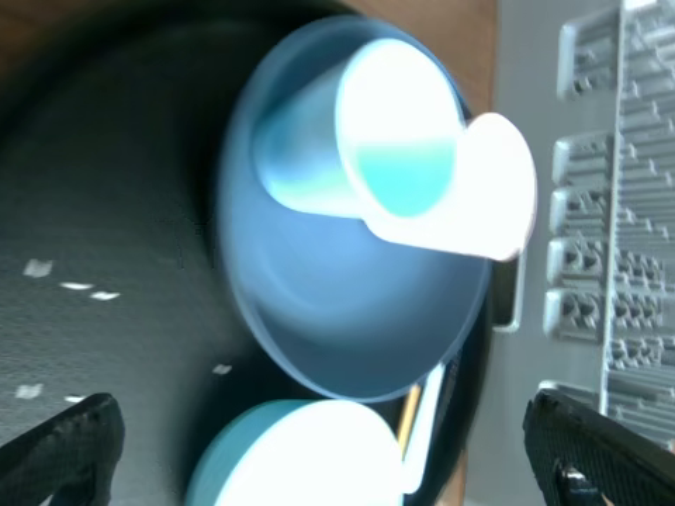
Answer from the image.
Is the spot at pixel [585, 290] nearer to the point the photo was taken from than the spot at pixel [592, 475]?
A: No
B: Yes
A: No
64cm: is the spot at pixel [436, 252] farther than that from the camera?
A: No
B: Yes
A: No
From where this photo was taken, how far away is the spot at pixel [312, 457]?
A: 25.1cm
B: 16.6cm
A: 25.1cm
